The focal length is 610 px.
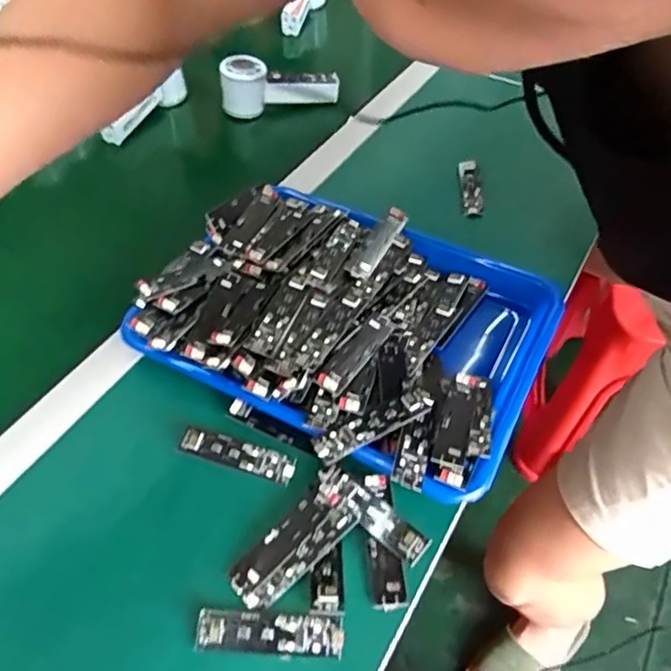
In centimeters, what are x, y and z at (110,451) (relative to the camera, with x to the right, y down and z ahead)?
(-18.0, 9.3, 48.9)

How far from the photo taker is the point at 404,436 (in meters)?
0.447

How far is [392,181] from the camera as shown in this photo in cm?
70.2

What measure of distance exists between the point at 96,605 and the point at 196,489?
102 mm

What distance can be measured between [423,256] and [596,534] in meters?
0.322

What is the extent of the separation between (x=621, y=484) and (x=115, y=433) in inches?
18.54

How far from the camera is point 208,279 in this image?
0.554 metres

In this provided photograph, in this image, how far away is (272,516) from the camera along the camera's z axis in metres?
0.438

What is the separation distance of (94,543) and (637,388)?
53.6cm

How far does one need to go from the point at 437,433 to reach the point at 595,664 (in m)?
0.817

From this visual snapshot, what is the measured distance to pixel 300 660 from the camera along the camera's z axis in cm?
38.3

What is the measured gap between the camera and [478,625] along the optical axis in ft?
3.454

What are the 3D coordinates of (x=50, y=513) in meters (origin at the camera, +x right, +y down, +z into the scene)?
(-0.214, 0.133, 0.456)

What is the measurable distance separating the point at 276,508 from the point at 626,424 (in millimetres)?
377

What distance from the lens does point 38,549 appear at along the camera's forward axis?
1.444 feet

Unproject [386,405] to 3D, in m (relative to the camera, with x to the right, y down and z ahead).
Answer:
(0.039, 0.053, 0.464)

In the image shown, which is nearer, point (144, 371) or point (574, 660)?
point (144, 371)

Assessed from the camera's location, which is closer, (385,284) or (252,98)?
(385,284)

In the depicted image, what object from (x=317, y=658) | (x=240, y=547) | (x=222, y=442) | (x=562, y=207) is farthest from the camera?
(x=562, y=207)

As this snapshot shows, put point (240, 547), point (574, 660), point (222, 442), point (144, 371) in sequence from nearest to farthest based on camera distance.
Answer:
point (240, 547) < point (222, 442) < point (144, 371) < point (574, 660)

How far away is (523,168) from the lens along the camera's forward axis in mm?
669

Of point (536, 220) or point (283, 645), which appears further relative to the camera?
point (536, 220)

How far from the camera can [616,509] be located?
0.589 meters
